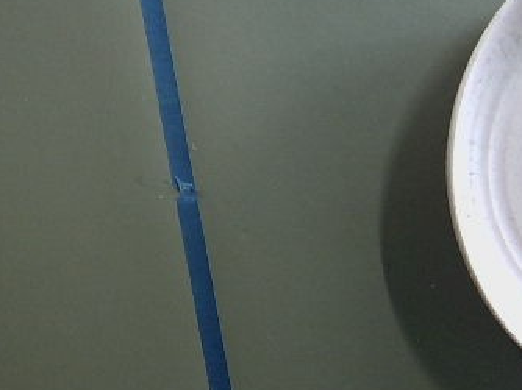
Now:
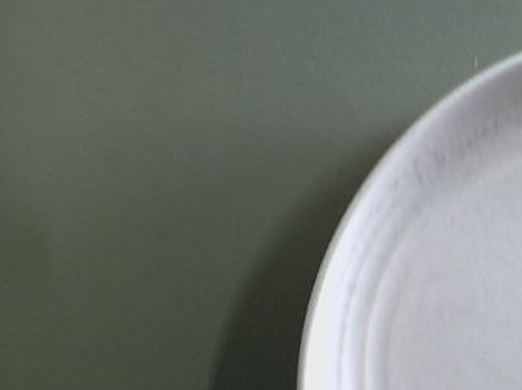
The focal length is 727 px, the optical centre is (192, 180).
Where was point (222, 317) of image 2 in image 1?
[378, 184]
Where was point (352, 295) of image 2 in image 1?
[472, 146]
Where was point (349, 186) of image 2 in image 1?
[452, 72]
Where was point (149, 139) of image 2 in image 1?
[302, 64]
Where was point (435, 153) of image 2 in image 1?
[513, 33]
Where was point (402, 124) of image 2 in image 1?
[482, 20]
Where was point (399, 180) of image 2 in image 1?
[491, 56]
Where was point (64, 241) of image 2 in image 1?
[256, 147]
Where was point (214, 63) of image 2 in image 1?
[339, 1]
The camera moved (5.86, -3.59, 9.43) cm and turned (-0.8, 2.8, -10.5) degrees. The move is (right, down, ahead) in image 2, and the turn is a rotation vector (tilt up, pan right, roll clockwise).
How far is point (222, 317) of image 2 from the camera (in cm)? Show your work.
Same point in image 1: (378, 184)
Lens distortion: small
Without the rotation = (378, 184) rotated by (0.8, -2.8, 10.5) degrees = (338, 204)
Disparity in x = 338 - 222 = 116 px
Pixels from centre = 338 - 192 = 146 px
Depth = (focal length * move right - pixels from centre * move ahead) / disparity = (727 * 5.86 - 146 * 9.43) / 116 = (4260.22 - 1376.78) / 116 = 2883.44 / 116 = 24.9 cm
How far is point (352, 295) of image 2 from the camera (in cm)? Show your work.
Same point in image 1: (472, 146)
Lens distortion: small
Without the rotation = (472, 146) rotated by (0.8, -2.8, 10.5) degrees = (435, 184)
Disparity in y = 184 - 295 = -111 px
Pixels from centre = 184 - 180 = 4 px
Depth = (focal length * move down - pixels from centre * move ahead) / disparity = (727 * (-3.59) - 4 * 9.43) / (-111) = (-2609.93 - 37.72) / (-111) = -2647.65 / (-111) = 23.9 cm
